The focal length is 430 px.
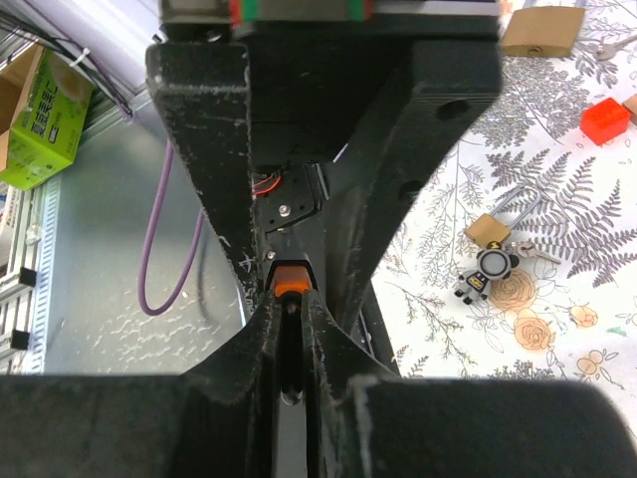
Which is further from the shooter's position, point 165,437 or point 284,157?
point 284,157

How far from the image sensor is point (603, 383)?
0.33 metres

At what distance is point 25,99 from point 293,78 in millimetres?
708

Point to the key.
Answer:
(291, 344)

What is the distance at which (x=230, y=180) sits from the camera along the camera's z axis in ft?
0.38

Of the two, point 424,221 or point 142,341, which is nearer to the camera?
point 424,221

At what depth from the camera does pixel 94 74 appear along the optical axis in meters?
0.67

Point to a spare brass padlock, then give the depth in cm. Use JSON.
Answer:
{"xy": [491, 229], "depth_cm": 39.4}

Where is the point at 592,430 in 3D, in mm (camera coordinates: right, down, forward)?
(20, 14, 32)

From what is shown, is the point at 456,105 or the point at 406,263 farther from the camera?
the point at 406,263

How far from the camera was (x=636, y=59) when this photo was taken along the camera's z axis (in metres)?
0.41

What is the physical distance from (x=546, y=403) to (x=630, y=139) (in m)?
0.45

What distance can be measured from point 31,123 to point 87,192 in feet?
0.45

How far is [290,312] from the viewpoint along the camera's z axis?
0.12 m

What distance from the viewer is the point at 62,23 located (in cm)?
61.0

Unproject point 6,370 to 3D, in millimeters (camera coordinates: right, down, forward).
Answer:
(-472, 200, 617)

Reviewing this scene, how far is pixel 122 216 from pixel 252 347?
2.027 ft

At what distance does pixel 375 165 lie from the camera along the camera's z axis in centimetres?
12.3

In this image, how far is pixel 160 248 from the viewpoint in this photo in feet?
1.89
